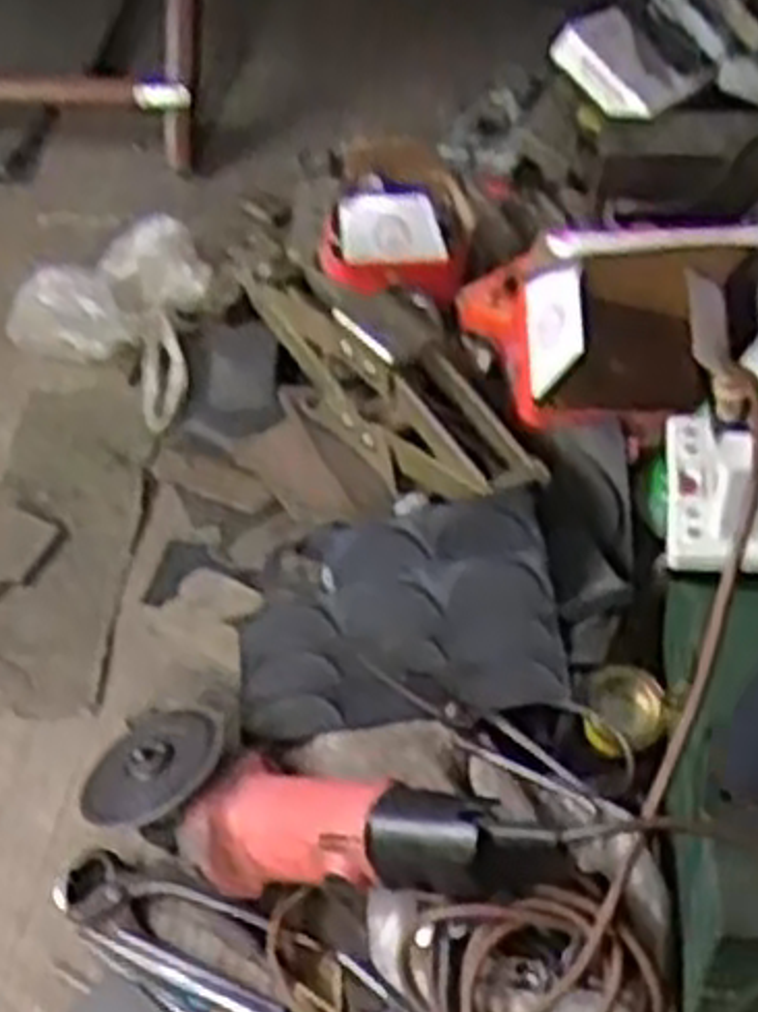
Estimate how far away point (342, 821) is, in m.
0.785
